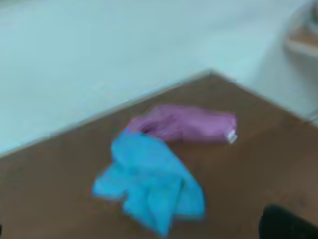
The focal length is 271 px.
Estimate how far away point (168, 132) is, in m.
0.66
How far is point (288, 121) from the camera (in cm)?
62.0
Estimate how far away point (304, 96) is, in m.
1.13
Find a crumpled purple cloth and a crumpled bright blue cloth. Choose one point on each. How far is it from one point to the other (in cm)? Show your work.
Crumpled purple cloth: at (184, 122), depth ~ 64.0 cm
Crumpled bright blue cloth: at (151, 180), depth ~ 54.5 cm
Difference across the image ~ 14.4 cm
Depth difference = 64.0 - 54.5 = 9.5 cm
Distance = sqrt(difference across the image**2 + depth difference**2) = sqrt(14.4**2 + 9.5**2) = 17.3 cm
